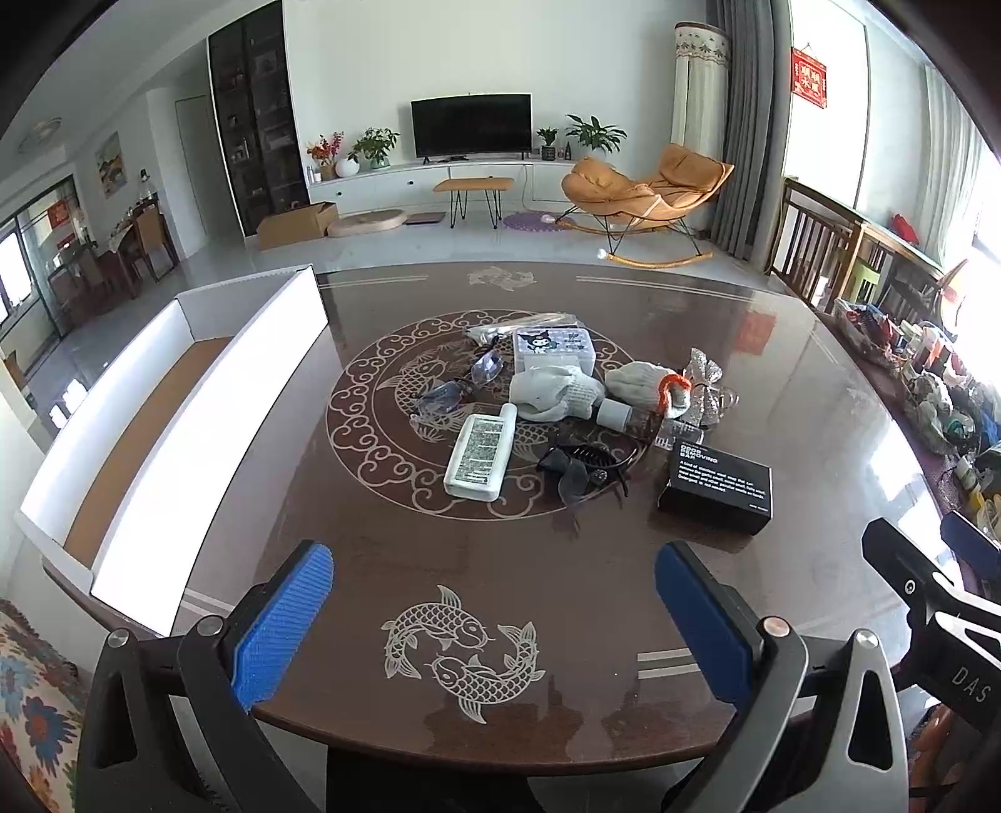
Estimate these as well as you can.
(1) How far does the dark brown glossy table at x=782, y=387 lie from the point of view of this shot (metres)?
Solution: Approx. 0.456 metres
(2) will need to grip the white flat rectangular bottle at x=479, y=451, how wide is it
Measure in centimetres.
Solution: Approx. 5.3 centimetres
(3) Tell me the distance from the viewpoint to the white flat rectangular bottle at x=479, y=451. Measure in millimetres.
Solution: Approx. 356 millimetres
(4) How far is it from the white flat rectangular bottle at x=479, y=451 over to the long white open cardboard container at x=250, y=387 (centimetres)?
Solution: Approx. 28.3 centimetres
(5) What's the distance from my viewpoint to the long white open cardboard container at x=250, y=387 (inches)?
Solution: Approx. 15.3 inches
